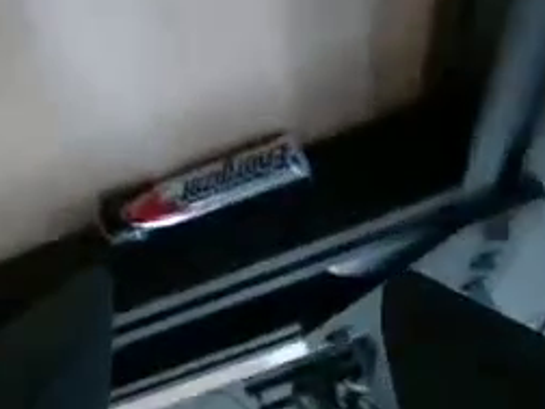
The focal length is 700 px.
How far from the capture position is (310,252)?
151 millimetres

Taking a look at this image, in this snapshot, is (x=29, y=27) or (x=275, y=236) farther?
(x=275, y=236)

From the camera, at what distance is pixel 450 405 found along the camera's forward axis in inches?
3.40

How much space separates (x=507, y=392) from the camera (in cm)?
7.5

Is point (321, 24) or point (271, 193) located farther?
point (271, 193)

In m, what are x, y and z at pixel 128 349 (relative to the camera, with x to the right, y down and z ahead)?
(-0.035, 0.035, 0.168)

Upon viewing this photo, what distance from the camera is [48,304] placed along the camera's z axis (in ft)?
0.294

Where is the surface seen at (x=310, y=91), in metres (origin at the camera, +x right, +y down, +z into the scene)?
(0.007, -0.021, 0.135)

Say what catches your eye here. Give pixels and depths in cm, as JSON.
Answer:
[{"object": "battery", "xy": [208, 189], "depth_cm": 14.3}]

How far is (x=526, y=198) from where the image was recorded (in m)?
0.161

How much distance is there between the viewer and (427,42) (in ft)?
0.442

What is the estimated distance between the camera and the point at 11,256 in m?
0.147

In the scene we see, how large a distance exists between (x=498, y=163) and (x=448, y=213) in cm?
1.9

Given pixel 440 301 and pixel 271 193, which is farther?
pixel 271 193

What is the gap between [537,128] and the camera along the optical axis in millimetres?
137

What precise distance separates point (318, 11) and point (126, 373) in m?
0.108

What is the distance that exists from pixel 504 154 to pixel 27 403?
0.350ft

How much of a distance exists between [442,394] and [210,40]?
0.062 metres
